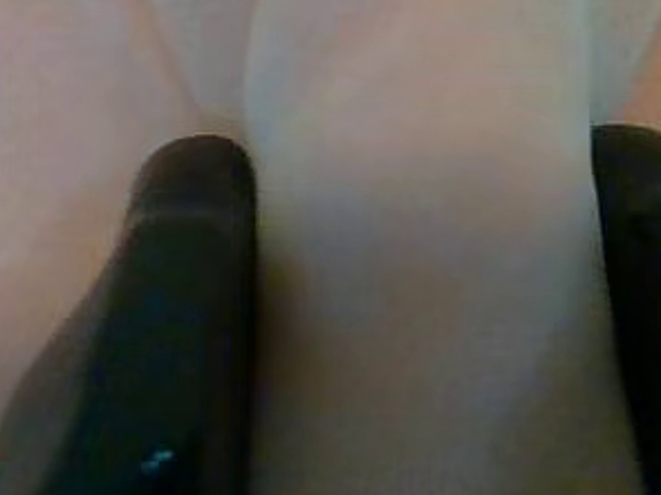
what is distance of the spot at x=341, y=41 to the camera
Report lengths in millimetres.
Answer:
approximately 81 millimetres
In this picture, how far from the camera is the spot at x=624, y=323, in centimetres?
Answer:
approximately 7.2 centimetres
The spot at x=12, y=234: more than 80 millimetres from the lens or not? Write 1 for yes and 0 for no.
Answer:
1
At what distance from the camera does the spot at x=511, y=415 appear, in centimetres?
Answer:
approximately 7.5 centimetres
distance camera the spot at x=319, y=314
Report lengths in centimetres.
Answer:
approximately 7.8 centimetres
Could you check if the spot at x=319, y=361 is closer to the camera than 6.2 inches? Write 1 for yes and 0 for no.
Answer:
1
